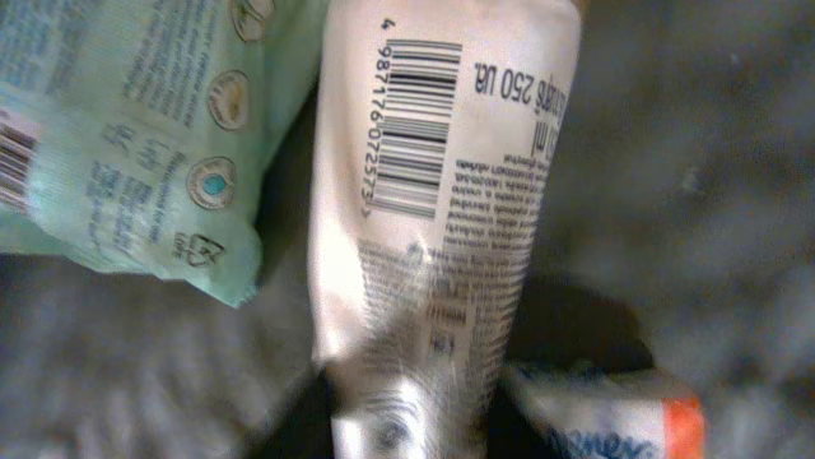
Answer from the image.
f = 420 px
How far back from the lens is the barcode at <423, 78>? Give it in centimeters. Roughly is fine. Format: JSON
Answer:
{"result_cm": 7}
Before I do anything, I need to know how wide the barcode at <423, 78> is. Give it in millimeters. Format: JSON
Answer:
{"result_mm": 12}
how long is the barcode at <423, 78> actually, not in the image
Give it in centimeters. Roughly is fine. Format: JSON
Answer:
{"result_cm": 3}
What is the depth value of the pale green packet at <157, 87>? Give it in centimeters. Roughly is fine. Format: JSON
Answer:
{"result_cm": 9}
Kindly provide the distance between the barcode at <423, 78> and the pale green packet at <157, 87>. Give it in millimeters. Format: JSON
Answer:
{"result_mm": 61}
